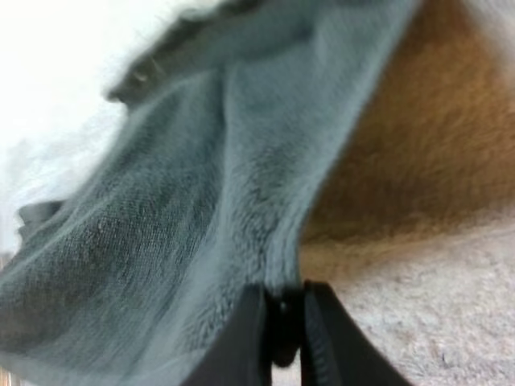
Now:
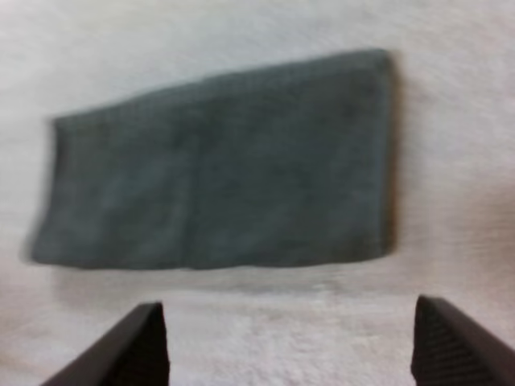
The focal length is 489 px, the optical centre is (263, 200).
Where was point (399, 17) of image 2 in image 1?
out of view
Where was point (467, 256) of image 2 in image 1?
out of view
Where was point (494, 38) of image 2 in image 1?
out of view
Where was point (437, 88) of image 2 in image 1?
out of view
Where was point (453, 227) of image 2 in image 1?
out of view
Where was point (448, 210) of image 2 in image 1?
out of view
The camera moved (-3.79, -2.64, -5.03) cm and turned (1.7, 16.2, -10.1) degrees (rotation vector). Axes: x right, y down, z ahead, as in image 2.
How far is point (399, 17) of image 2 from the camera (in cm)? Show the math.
In image 1: out of view, so can't triangulate
Depth ~ 28.9 cm
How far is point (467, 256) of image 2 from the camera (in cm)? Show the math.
In image 1: out of view, so can't triangulate
Depth ~ 25.8 cm
